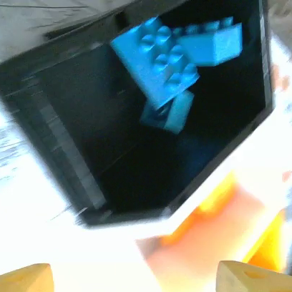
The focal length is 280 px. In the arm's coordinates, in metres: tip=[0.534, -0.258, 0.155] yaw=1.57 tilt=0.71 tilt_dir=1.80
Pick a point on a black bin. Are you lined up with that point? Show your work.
Black bin: at (63, 135)
Going straight down, the gripper lands at: (10, 181)
Gap right in the picture ≈ 0.020 m
Gap up in the picture ≈ 0.034 m
Picture right, in the arm's axes = (cos(yaw), sin(yaw)) = (cos(1.57), sin(1.57)) = (0.001, 1.000)
Picture up, in the arm's axes = (-sin(yaw), cos(yaw)) = (-1.000, 0.001)
Move = gap right · picture right + gap up · picture up = 0.020 · (0.001, 1.000) + 0.034 · (-1.000, 0.001) = (-0.034, 0.020) m
Target = tip + move = (0.534, -0.258) + (-0.034, 0.020) = (0.500, -0.238) m
Length of the move = √((-0.034)² + 0.020²) = 0.039 m
Lined up (within 0.02 m)? 0.039 ≥ 0.02, so no
